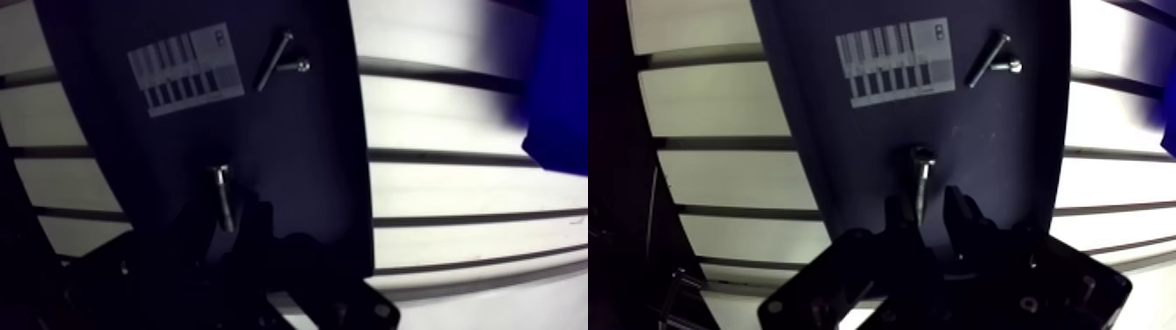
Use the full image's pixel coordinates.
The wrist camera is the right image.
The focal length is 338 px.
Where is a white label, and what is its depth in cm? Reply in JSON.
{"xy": [895, 61], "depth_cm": 14.7}
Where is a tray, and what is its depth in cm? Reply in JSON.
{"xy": [1008, 149], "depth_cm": 17.5}
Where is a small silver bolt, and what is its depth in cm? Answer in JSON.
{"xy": [1008, 67], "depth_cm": 14.3}
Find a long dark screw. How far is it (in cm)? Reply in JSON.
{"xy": [988, 60], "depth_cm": 14.3}
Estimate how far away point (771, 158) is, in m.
0.18
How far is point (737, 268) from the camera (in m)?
0.23
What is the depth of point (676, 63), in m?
0.15
